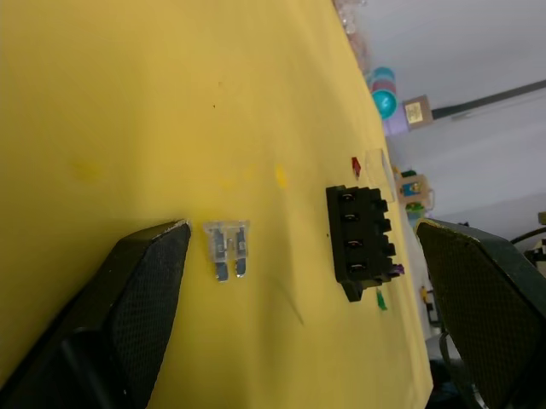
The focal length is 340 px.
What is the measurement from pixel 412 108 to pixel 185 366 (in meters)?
0.747

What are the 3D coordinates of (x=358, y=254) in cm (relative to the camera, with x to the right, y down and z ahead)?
(5.4, 3.3, 20.5)

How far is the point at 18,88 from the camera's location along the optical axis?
6.7 cm

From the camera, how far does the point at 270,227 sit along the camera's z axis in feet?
0.475

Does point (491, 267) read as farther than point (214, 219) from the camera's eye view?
No

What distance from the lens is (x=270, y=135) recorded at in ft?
0.550

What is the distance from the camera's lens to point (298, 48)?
0.829ft

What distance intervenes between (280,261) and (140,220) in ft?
0.242

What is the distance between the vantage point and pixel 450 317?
83 mm

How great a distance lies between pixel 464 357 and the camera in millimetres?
77

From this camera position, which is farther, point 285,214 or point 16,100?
point 285,214

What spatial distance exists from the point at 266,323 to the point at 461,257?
0.074 metres

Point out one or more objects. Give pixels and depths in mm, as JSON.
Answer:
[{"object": "small red fuse", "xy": [356, 164], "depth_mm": 328}, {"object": "pale fuse", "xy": [228, 249], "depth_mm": 108}]

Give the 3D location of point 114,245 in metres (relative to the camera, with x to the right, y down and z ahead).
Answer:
(-0.036, 0.010, 0.076)

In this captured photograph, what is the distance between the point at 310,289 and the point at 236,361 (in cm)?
7.1

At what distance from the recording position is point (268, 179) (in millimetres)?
154

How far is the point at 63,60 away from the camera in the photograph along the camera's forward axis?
0.077 m

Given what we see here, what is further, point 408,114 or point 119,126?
point 408,114
